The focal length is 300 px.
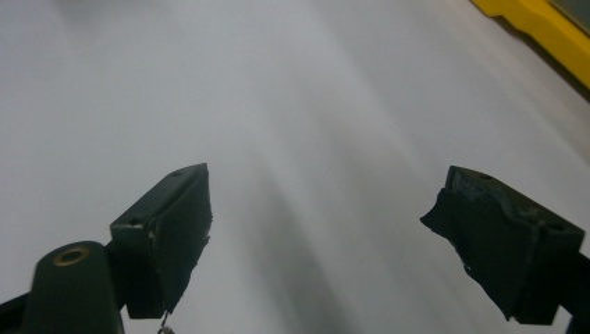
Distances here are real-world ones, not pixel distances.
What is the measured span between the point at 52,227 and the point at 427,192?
216 mm

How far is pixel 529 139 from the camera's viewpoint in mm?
194

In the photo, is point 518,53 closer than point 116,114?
No

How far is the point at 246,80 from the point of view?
209 millimetres

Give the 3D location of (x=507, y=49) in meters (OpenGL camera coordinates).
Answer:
(0.158, 0.087, -0.223)

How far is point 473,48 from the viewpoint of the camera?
22.3 cm

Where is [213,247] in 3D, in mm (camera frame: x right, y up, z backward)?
(-44, -44, -166)

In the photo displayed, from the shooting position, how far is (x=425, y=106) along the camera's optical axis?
0.665 ft

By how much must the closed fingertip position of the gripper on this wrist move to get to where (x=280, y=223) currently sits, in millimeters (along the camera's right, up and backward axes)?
(-17, -26, -59)

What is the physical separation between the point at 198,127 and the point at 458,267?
174mm

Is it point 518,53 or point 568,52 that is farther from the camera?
point 518,53

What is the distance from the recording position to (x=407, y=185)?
0.595 ft

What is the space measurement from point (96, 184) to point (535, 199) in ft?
0.856

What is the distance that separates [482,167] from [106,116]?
0.792ft

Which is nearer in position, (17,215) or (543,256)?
(543,256)

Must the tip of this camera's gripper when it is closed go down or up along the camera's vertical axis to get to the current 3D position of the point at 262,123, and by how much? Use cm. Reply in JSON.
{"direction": "up", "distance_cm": 3.5}

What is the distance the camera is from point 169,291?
7.1 centimetres

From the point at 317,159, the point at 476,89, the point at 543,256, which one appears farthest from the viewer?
the point at 476,89

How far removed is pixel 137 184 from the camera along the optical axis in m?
0.178

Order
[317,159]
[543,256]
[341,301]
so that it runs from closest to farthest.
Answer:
1. [543,256]
2. [341,301]
3. [317,159]

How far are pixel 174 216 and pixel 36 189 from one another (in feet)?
0.523

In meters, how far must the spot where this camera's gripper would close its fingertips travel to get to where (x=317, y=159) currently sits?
0.075

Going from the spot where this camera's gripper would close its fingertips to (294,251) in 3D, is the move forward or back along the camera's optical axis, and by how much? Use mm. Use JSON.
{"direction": "forward", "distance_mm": 53}

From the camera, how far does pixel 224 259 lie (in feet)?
0.535

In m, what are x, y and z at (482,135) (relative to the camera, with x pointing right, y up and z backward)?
(0.122, 0.020, -0.195)

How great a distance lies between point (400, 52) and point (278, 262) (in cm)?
17.0

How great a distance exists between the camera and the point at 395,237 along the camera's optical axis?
169mm
